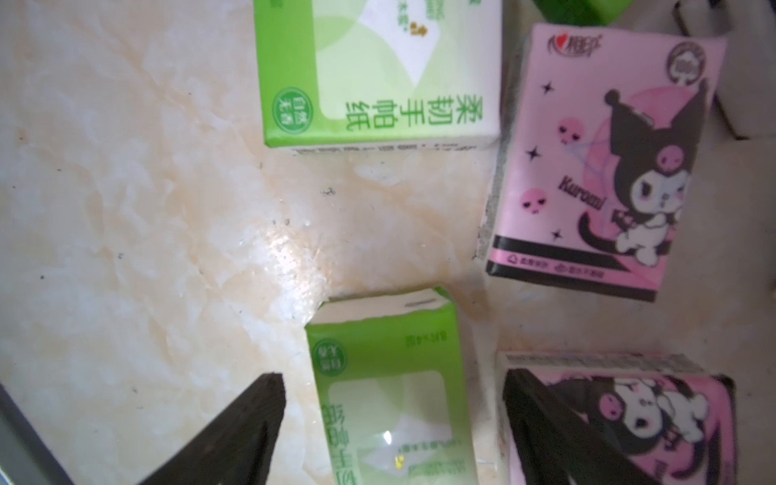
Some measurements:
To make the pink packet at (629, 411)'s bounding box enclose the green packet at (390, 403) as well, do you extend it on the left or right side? left
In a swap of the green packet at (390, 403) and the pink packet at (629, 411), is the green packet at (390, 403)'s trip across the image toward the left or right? right
